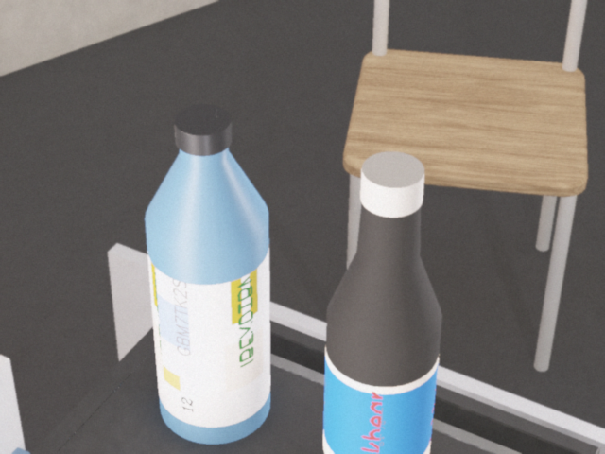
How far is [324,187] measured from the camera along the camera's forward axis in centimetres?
317.2

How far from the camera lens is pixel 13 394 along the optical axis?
1595 millimetres

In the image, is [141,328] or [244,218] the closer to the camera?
[244,218]

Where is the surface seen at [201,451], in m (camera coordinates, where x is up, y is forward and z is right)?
(-0.135, 0.819, -0.060)

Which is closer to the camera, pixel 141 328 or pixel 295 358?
pixel 295 358

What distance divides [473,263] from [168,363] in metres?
2.211

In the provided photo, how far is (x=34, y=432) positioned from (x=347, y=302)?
6.480ft

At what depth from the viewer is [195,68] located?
11.738 ft

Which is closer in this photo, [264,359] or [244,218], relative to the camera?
[244,218]

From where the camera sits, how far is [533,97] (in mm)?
2635

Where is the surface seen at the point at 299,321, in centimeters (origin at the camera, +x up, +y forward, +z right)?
(-11.2, 162.6, -0.4)

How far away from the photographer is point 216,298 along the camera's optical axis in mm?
752

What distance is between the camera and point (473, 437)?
87.6 cm

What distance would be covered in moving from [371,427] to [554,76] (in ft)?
6.791

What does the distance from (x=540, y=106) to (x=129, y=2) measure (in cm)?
145.5

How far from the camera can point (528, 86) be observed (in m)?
2.667

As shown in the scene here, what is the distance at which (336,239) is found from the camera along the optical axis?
118.96 inches
